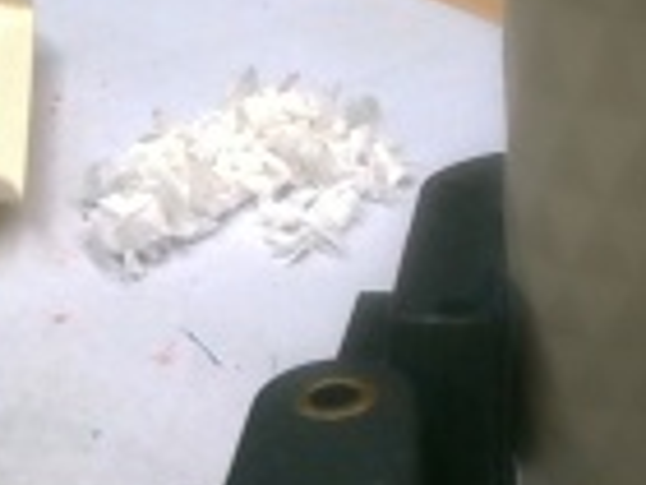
- What is the depth value of the point at 191,381, in inches?
- 13.6 in.
- Assess if the point at 62,339 is at a larger distance from the camera than the point at 173,177.
- No.
- Compute the depth of the point at 16,145 in camera coordinates. (Unit: inches)
- 17.0 in.
- Let me know the depth of the point at 265,173. (Unit: inches)
- 17.4 in.
